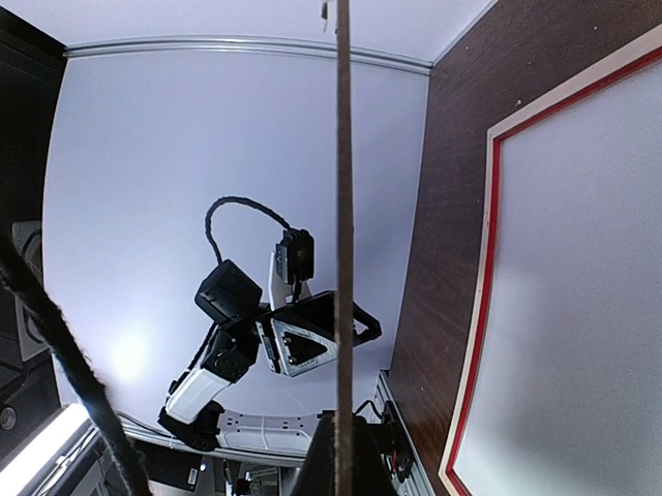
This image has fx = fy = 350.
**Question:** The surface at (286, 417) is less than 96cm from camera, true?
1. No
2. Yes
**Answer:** 2

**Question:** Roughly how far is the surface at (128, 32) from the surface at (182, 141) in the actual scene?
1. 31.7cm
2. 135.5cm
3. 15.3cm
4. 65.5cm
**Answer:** 1

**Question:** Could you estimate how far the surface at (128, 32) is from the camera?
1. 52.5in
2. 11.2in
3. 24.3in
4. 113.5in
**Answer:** 3

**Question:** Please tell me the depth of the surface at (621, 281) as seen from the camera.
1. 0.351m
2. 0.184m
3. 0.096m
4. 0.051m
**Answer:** 2

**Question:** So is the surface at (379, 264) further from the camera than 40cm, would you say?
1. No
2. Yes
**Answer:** 2

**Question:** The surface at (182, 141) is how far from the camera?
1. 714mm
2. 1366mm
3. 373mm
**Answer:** 1

